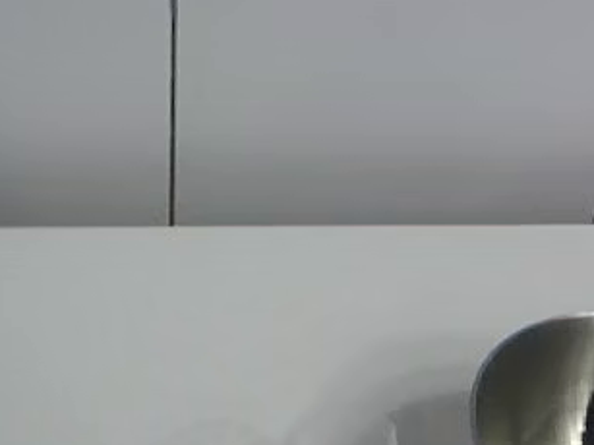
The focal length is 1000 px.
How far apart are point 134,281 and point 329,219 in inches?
8.71

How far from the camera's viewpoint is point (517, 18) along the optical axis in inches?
29.58

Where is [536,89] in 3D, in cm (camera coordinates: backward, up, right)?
(-79.6, 10.5, 19.0)

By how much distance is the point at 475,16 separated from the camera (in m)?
0.746

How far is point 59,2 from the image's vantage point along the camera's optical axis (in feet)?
2.311

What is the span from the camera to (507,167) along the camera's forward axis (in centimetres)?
84.4

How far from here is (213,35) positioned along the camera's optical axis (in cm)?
73.3

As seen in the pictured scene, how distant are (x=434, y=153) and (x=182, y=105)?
8.34 inches

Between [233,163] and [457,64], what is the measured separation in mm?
193

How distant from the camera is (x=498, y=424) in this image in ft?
1.829

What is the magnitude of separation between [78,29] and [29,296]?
19.6 cm

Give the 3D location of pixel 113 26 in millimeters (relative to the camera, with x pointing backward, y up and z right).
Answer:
(-721, 142, -132)

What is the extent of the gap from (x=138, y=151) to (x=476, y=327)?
29.9cm

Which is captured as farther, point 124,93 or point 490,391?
point 124,93

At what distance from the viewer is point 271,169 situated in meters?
0.818

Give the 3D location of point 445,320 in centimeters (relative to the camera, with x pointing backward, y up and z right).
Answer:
(-69.6, -6.8, 10.3)

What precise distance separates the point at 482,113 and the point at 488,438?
13.01 inches

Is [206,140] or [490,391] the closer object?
[490,391]

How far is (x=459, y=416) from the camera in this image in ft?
2.049

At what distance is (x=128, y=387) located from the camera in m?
0.614
